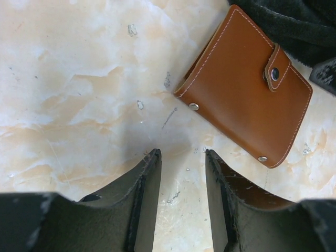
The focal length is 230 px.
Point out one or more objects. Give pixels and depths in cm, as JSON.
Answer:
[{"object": "wallet", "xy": [245, 89], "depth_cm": 16.0}]

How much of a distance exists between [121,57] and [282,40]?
0.398ft

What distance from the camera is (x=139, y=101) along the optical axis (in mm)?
149

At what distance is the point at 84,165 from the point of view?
0.454ft

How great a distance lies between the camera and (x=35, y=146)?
0.422ft

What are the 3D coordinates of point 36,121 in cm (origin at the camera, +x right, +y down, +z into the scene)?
(-7.2, -0.2, 12.8)

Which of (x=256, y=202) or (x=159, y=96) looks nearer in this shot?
(x=256, y=202)

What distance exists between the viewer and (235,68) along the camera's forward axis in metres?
0.156

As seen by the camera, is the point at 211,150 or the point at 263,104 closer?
the point at 211,150

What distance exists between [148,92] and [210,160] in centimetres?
6.1

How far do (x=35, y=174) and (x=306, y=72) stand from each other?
0.230m

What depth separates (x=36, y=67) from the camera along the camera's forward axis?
12.7 centimetres

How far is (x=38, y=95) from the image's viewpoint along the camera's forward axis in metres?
0.128

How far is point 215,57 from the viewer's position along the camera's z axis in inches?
5.88

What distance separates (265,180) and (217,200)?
0.395 feet

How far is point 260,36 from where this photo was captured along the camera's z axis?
162 mm

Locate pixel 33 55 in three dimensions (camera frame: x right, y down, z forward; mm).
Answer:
(-72, -38, 126)

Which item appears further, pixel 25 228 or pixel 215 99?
pixel 215 99
